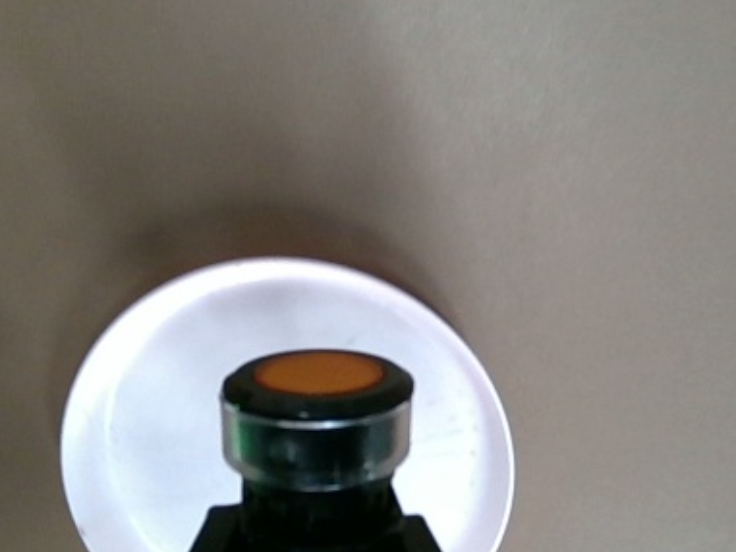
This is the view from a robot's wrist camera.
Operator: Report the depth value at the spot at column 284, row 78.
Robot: 282 mm.
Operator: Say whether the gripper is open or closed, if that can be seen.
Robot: It can't be told from this view.
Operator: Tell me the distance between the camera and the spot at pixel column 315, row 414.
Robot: 124 mm.
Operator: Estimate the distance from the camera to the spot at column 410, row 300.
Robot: 283 mm.
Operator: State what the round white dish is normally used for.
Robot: Holding or serving food.
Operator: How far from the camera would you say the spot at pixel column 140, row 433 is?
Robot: 317 mm.
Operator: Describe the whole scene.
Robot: A round white plate lies on a plain greyish-brown surface, with a soft shadow along its upper edge. In front of it, at the bottom of the view, is a dark cylindrical object with a shiny metallic band and an orange disc on top. The rest of the surface looks empty.
